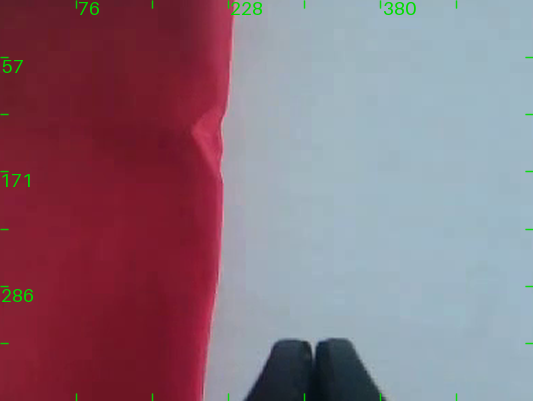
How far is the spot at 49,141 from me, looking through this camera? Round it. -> 10 inches
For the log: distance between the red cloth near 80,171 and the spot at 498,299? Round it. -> 6 inches
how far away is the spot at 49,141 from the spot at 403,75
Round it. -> 5 inches
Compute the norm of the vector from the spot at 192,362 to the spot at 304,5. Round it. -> 6 inches
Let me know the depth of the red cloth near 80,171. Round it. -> 10 inches
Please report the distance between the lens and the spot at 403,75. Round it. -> 10 inches
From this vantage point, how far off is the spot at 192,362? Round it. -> 10 inches
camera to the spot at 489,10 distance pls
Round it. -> 11 inches
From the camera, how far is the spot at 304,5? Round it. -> 11 inches
